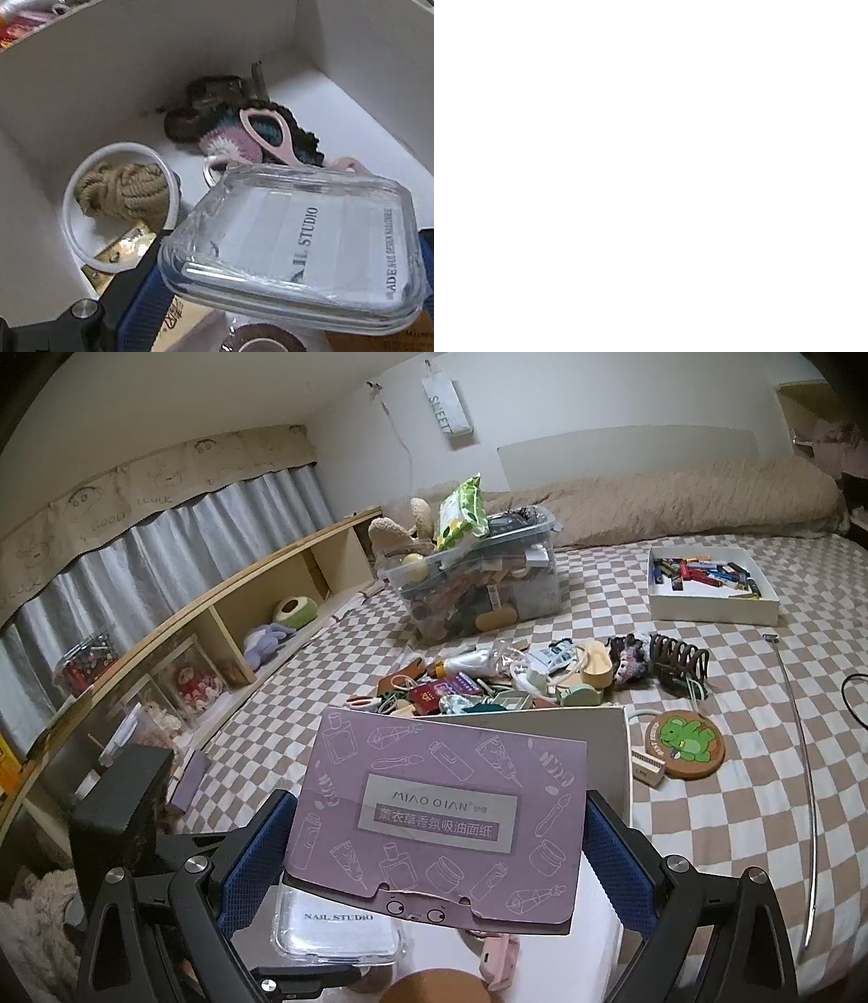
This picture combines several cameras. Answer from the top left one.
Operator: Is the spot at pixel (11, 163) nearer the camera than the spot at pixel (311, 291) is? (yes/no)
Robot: No.
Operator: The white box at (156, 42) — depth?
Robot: Approximately 25.0 cm.
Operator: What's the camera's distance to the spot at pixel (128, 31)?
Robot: Approximately 23.2 cm.
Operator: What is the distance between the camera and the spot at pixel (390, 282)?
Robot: Approximately 8.2 cm.
